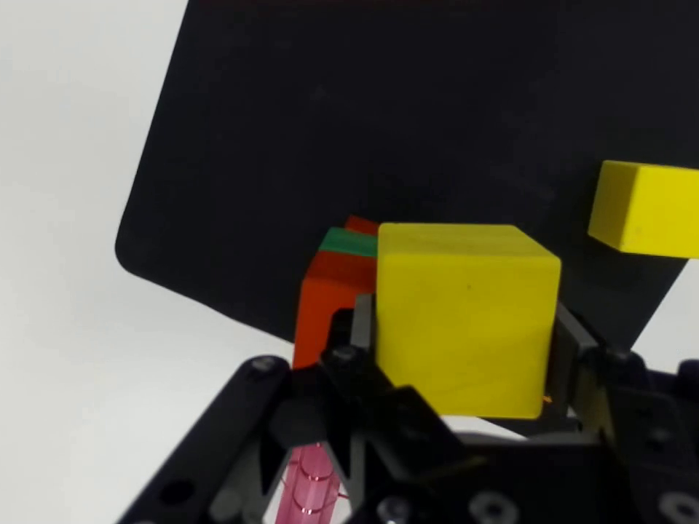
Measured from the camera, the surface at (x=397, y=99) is 32.2 centimeters away.
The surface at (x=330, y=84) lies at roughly 32.3 centimeters from the camera.
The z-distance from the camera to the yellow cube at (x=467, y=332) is 14.7 centimeters.
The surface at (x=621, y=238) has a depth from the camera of 28.8 centimeters.
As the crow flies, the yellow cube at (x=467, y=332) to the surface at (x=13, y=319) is 37.7 centimeters.
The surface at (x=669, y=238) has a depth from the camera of 28.4 centimeters.
